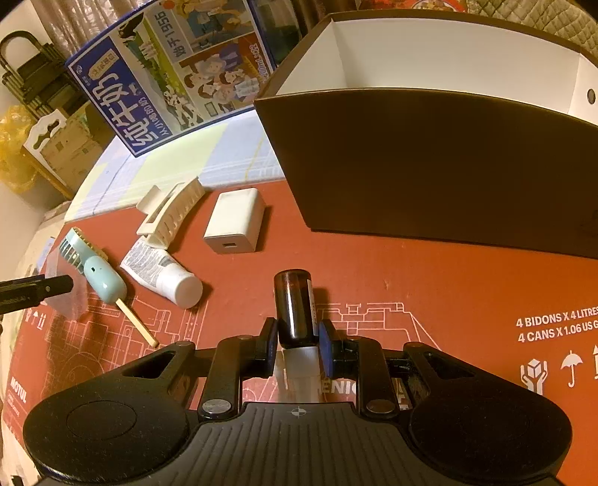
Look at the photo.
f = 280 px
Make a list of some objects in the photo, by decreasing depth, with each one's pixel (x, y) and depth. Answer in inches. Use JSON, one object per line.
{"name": "cardboard box", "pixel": [167, 70], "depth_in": 11.3}
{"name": "light blue plastic brush", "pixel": [91, 261], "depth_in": 9.4}
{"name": "white tube", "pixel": [154, 269], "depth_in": 8.9}
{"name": "white power adapter", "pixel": [234, 225], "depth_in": 8.6}
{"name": "brown box", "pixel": [417, 123], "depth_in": 4.5}

